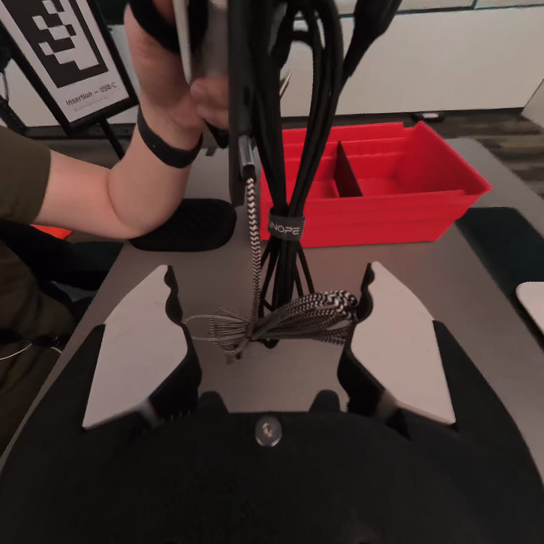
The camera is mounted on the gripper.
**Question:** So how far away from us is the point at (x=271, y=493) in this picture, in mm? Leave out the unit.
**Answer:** 42

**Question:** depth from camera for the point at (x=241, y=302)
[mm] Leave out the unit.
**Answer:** 320

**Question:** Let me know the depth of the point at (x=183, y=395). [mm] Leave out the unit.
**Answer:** 70

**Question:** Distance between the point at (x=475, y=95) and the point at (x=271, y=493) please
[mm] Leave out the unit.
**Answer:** 3531

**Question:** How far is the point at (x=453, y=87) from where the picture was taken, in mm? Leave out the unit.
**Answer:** 2240

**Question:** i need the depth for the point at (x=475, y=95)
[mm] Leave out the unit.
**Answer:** 2286

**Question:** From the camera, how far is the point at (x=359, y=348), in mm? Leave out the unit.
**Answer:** 74

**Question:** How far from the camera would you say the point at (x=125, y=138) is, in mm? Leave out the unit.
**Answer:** 1329

